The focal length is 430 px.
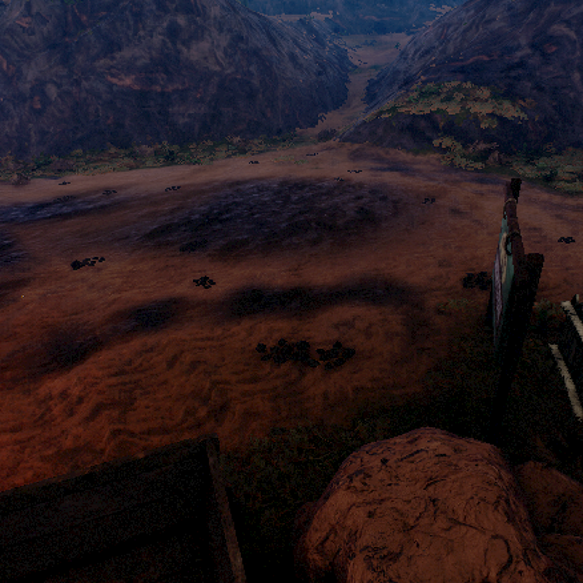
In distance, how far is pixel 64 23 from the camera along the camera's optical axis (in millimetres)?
28688

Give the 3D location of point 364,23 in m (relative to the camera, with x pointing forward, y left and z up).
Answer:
(50.39, -8.39, 30.52)

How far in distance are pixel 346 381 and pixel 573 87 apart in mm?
21960

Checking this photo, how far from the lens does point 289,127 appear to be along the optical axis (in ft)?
95.5

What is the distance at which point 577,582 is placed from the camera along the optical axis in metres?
2.05

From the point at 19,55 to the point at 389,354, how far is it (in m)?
31.8

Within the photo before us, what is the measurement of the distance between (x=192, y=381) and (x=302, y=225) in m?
7.40

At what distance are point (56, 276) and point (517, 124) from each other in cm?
1988

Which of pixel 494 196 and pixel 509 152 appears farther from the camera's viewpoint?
pixel 509 152

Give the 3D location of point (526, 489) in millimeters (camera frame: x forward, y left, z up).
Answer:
(2927, -1684, -1418)

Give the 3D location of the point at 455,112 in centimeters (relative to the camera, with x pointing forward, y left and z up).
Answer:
(2047, -781, 841)

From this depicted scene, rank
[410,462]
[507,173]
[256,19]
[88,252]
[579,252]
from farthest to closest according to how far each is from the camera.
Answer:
1. [256,19]
2. [507,173]
3. [88,252]
4. [579,252]
5. [410,462]

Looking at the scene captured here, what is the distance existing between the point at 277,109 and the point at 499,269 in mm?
26906

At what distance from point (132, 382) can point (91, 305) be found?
3253mm

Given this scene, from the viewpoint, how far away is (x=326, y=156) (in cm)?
2191

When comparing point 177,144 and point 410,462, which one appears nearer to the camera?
point 410,462

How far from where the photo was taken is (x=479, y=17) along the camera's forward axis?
26.7 metres

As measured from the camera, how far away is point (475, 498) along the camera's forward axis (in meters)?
2.26

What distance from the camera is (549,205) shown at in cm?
1268

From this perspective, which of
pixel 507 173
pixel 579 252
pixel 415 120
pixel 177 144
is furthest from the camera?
pixel 177 144

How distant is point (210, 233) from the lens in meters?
12.3

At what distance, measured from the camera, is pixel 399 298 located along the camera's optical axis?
808 cm
